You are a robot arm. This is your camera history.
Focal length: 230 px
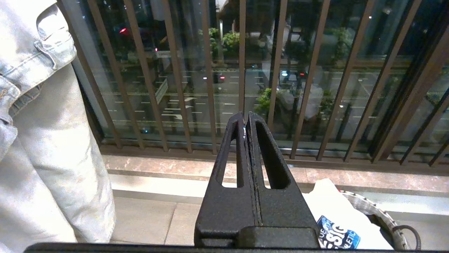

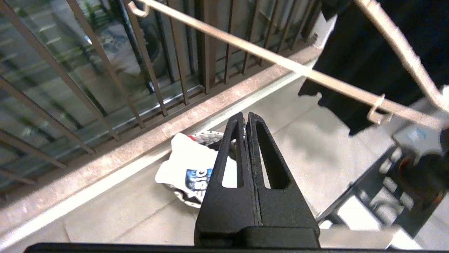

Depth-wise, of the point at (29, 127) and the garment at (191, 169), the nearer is the point at (29, 127).
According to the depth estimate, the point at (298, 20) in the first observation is 74cm from the camera.
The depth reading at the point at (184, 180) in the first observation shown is 126cm.
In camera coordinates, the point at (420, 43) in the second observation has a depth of 60cm.
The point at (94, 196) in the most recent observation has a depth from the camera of 126cm.
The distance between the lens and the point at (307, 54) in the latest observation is 151cm.
